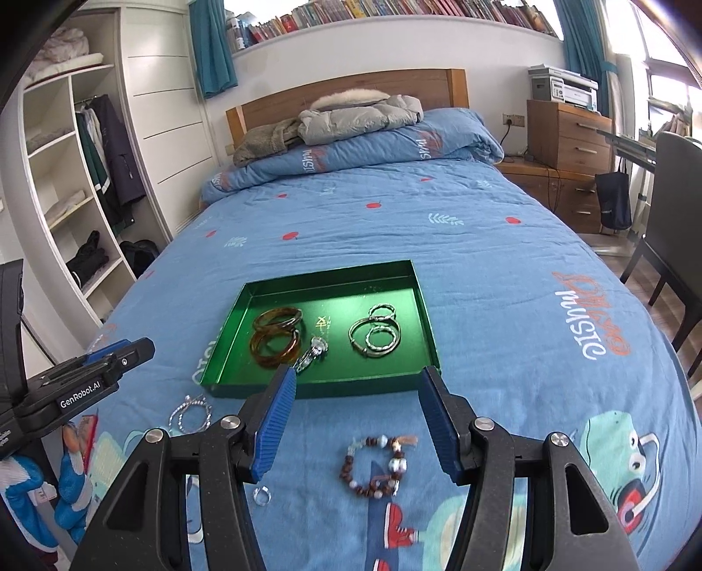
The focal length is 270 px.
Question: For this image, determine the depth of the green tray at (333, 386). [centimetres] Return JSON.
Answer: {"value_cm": 27.8}

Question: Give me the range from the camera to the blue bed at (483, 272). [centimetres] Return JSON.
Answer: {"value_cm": 43.1}

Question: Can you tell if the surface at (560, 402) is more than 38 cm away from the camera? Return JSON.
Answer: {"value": false}

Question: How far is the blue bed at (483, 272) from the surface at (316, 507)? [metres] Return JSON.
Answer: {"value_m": 0.423}

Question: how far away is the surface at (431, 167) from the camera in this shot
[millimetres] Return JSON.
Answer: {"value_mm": 1017}

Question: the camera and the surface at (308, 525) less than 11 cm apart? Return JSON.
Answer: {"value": false}

